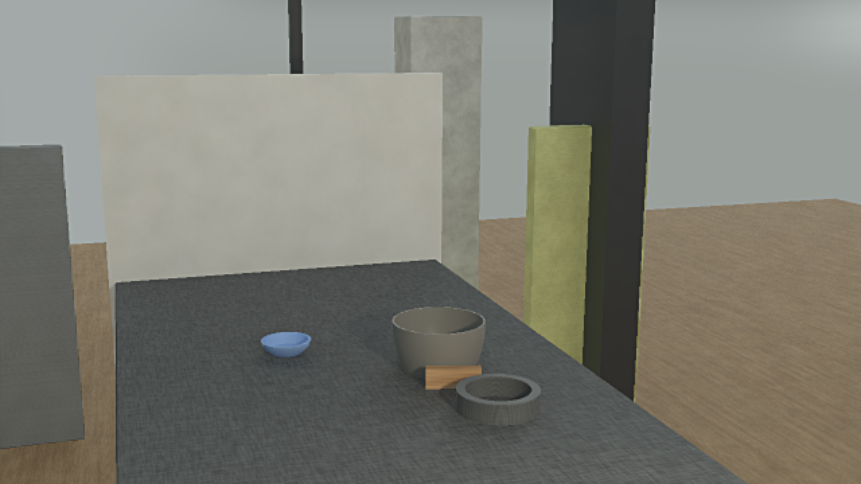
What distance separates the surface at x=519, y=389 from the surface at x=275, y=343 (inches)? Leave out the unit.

14.3

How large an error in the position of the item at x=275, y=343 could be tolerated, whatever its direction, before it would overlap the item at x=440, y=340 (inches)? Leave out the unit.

4.8

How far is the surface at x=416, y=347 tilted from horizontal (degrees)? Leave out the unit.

84

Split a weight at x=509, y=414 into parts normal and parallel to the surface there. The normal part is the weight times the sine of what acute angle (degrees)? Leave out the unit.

0

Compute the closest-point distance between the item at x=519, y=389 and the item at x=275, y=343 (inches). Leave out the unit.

9.8

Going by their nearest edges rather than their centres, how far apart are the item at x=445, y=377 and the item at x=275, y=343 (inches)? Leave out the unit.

7.4

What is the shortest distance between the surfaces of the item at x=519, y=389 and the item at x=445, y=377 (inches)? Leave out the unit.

0.6

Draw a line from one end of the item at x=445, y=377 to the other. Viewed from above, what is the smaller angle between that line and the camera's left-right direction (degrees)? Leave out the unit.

2

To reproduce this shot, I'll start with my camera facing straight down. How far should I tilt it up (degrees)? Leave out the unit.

77

